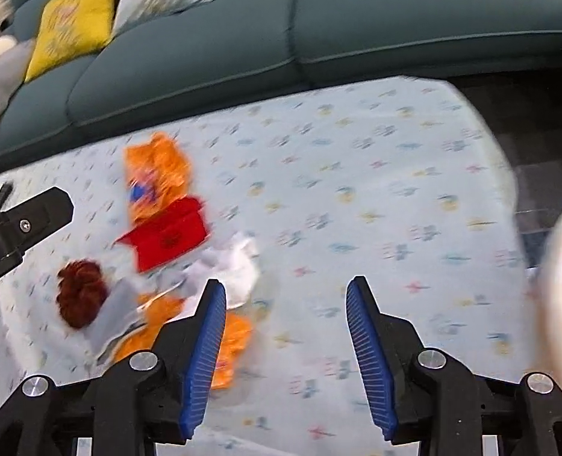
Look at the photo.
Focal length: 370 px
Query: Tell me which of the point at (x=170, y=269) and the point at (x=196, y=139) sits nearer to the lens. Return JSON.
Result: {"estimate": "point at (x=170, y=269)"}
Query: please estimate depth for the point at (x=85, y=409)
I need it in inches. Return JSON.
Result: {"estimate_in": 2.7}
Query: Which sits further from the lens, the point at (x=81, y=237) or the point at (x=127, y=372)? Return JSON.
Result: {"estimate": "point at (x=81, y=237)"}
